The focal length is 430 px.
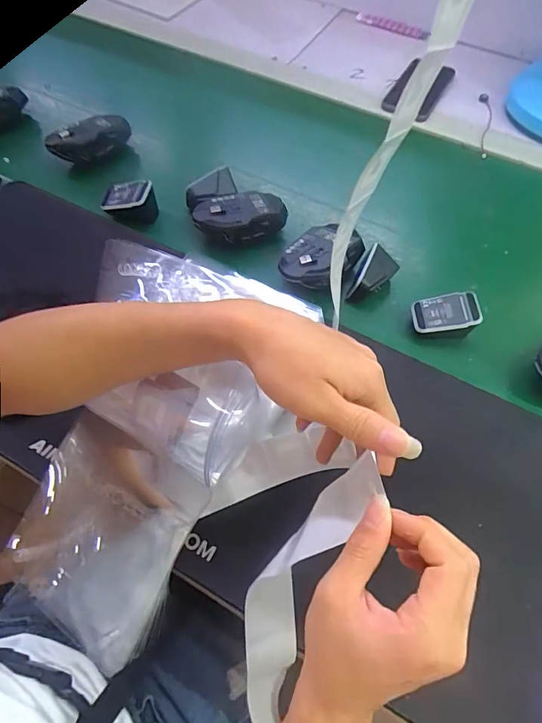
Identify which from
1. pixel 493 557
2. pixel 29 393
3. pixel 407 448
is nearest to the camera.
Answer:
pixel 407 448

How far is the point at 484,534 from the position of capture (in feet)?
1.302

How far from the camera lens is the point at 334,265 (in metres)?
0.307

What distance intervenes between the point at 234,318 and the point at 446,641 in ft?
0.684

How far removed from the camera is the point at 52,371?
31.9 cm

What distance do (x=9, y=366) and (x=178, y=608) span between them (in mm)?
327

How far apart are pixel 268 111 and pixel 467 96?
34.3 centimetres

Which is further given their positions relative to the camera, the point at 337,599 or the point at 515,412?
the point at 515,412

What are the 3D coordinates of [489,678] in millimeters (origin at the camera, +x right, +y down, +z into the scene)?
(178, 259, 352)

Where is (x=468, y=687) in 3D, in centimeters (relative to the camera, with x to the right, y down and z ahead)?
(15.9, 26.4, 34.9)

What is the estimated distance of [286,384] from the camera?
259 mm

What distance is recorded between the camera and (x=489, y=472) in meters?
0.415

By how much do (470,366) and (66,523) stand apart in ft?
1.549

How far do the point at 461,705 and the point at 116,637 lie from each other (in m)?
0.282

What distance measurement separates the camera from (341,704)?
23.4 centimetres

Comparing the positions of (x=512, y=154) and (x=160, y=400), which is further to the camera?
(x=512, y=154)

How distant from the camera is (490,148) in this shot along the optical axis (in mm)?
645

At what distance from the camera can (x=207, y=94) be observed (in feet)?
2.822

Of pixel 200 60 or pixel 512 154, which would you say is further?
pixel 200 60

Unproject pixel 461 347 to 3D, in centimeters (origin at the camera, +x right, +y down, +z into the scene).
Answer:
(22.1, -1.6, 50.1)

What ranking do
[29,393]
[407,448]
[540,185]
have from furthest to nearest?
1. [540,185]
2. [29,393]
3. [407,448]

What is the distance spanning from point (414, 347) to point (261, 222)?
0.793 feet

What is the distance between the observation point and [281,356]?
26.0cm
